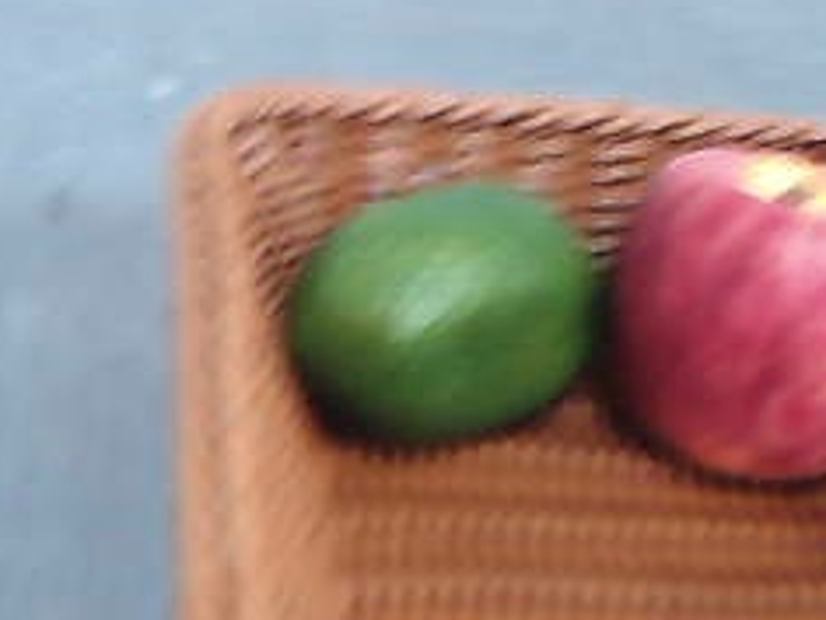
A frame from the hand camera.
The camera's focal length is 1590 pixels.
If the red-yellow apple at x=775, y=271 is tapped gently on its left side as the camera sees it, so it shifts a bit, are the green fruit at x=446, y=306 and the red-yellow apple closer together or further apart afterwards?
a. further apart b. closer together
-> a
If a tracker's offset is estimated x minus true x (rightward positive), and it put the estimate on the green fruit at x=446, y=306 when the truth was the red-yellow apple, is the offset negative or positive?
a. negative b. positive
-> a
